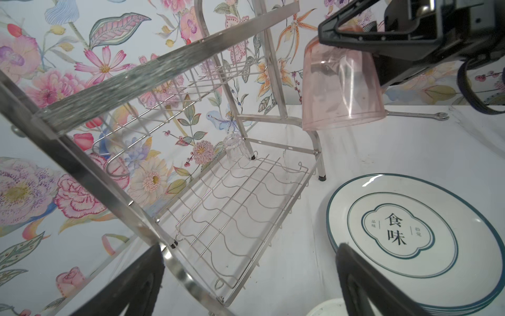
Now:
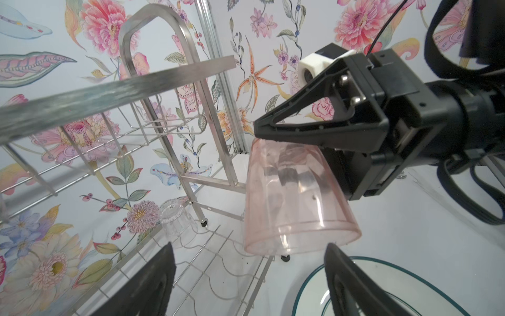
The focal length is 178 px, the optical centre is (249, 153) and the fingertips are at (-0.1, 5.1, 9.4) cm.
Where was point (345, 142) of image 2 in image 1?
[396, 52]
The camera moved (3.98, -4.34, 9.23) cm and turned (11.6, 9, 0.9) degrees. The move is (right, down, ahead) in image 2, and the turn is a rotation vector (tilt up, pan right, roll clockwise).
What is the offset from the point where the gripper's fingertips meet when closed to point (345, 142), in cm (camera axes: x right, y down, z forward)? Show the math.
Same point in image 1: (396, 52)
Lens distortion: small, but non-square pixels can throw off triangulation
Depth by eye ≈ 11.0 cm
Right of the camera = (x − centre x) × depth ÷ focal length = (345 − 249) × 11.0 ÷ 178 = 5.9 cm
Down from the camera = (y − centre y) × depth ÷ focal length = (142 − 153) × 11.0 ÷ 178 = -0.7 cm
Offset = (right, down, depth) − fingertips = (5.9, -0.7, 11.0) − (-0.1, 5.1, 9.4) = (6.0, -5.8, 1.6) cm
Between the fingers? no
